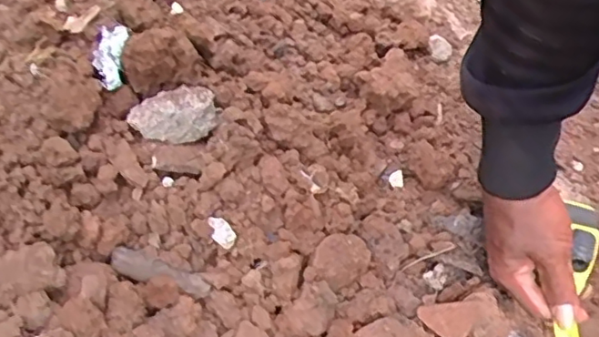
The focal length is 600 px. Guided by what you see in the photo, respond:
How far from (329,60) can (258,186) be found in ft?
0.809

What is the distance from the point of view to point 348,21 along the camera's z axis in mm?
720

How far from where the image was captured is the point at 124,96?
45.8 cm

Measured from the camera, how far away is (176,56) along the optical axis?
0.446 m

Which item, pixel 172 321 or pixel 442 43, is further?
pixel 442 43

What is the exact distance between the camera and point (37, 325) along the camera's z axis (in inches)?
12.65

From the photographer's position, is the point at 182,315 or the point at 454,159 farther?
the point at 454,159

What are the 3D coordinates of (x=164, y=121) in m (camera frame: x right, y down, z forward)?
(-0.099, -0.034, 0.440)

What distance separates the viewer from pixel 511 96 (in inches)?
16.55

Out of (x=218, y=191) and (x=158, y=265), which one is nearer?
(x=158, y=265)

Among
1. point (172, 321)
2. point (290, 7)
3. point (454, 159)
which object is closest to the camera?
point (172, 321)

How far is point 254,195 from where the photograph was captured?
0.454 meters

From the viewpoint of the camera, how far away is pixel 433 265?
19.97 inches

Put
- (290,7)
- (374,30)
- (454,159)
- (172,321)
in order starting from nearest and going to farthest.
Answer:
(172,321) → (454,159) → (290,7) → (374,30)

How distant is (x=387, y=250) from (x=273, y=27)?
0.860ft

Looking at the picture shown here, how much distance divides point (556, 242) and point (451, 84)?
0.277 meters

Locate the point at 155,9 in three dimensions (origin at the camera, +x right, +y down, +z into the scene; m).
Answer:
(-0.126, -0.139, 0.527)

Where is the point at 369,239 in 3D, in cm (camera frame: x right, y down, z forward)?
(5.7, 5.8, 49.3)

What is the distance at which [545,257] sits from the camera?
472 mm

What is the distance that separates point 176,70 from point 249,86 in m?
0.092

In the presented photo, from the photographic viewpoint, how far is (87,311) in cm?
31.7

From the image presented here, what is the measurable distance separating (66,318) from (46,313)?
0.84 inches

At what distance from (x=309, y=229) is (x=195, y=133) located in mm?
113
